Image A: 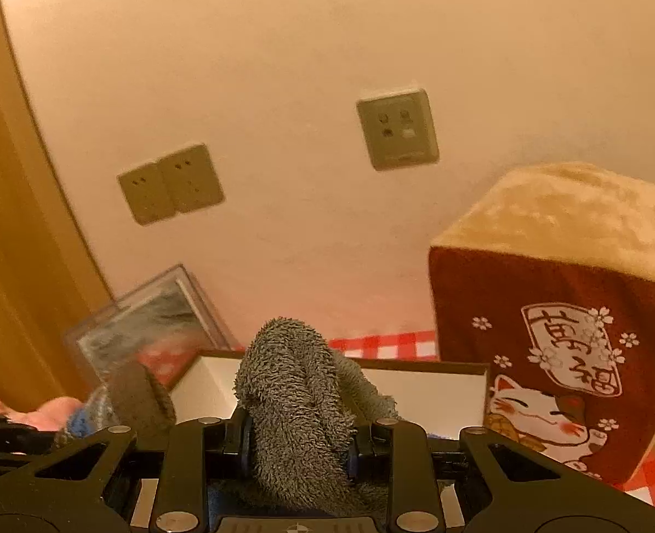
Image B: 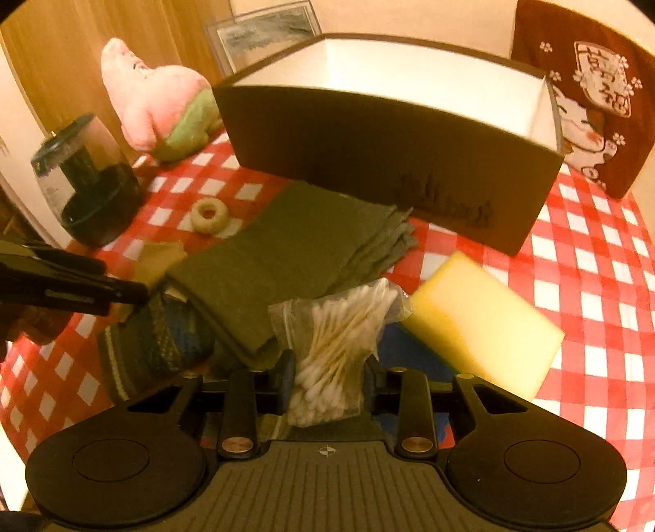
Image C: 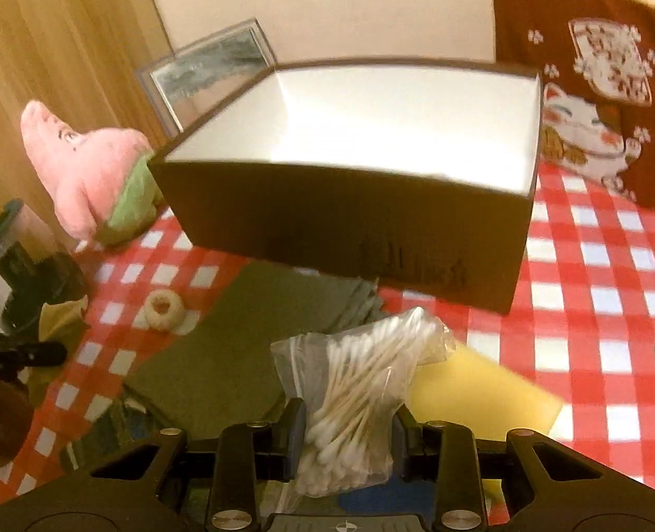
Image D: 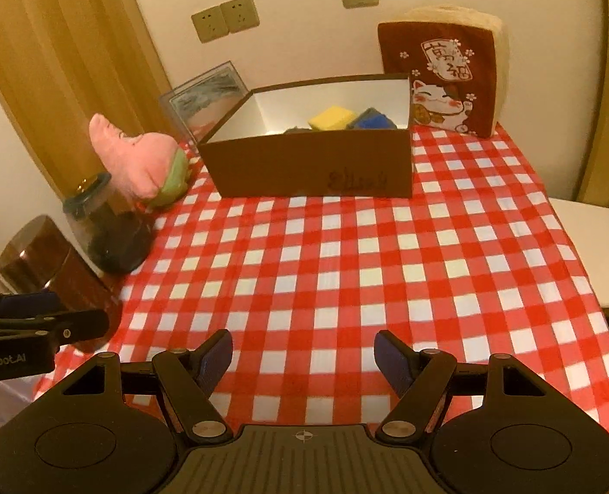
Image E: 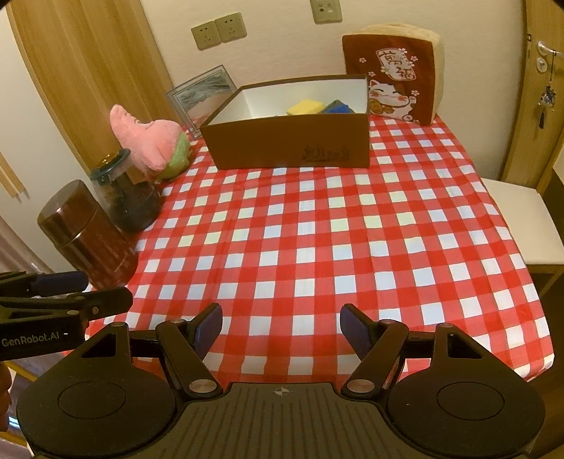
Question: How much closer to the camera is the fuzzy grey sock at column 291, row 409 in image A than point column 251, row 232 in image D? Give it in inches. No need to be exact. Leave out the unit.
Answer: 16

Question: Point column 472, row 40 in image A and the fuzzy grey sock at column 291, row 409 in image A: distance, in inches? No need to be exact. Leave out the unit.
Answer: 18

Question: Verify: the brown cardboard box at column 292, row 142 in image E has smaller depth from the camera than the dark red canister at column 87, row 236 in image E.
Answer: no

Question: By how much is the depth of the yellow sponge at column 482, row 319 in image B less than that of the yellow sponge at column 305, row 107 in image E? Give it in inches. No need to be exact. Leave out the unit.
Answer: 16

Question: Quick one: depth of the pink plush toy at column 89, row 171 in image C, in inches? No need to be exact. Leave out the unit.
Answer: 16

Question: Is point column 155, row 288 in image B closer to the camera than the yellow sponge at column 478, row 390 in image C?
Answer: no

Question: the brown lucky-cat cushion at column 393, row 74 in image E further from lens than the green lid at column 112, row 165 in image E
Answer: yes

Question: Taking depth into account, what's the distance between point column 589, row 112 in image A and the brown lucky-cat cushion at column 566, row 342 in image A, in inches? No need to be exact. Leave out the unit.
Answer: 12

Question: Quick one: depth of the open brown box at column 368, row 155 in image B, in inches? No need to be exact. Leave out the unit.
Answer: 10

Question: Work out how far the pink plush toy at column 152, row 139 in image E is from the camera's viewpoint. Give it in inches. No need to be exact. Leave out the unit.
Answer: 22

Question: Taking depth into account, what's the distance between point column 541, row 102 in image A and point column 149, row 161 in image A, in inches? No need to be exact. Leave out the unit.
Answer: 21

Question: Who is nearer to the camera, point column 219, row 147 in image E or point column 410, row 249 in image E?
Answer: point column 410, row 249 in image E

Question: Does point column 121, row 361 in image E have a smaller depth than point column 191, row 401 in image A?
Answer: yes

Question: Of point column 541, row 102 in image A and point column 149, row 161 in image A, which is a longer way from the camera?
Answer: point column 149, row 161 in image A

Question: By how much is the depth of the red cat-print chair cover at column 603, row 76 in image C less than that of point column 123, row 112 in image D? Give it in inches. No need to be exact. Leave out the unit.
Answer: 13

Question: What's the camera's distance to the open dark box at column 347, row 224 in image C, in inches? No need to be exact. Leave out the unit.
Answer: 12

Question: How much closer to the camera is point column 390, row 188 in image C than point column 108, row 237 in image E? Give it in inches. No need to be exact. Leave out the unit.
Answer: 6

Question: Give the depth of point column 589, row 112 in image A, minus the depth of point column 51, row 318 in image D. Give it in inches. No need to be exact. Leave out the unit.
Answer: 10

